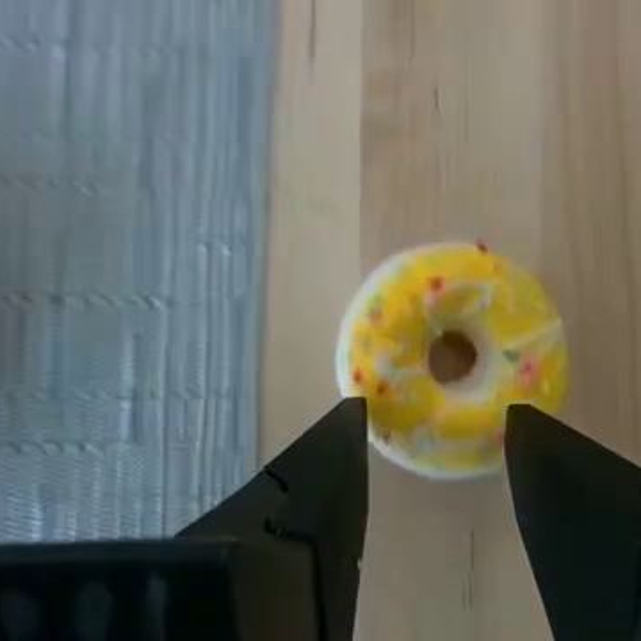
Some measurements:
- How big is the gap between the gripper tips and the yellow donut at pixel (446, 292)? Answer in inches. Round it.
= 1
